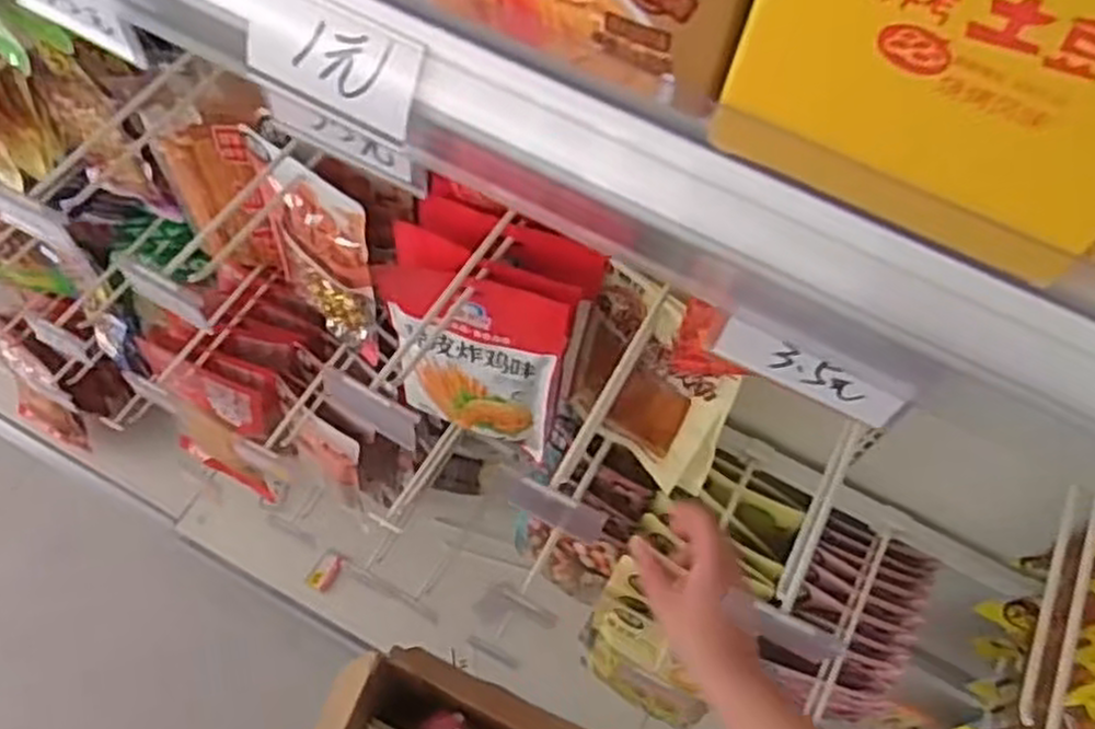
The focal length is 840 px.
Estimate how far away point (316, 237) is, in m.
0.83
